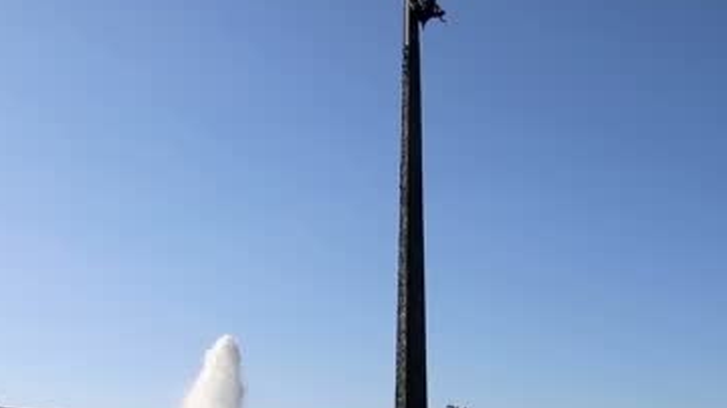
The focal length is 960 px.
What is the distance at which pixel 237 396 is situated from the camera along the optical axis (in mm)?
26882

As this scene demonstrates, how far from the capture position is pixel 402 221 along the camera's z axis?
65819mm

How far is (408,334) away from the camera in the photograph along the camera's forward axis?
62761 mm

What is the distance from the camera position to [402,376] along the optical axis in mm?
62298

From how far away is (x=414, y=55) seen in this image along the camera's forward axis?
71.1m

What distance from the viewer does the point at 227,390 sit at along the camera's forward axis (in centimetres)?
2690

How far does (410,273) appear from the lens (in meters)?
63.8

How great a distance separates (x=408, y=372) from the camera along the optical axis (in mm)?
61997

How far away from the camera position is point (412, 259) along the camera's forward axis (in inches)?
2528
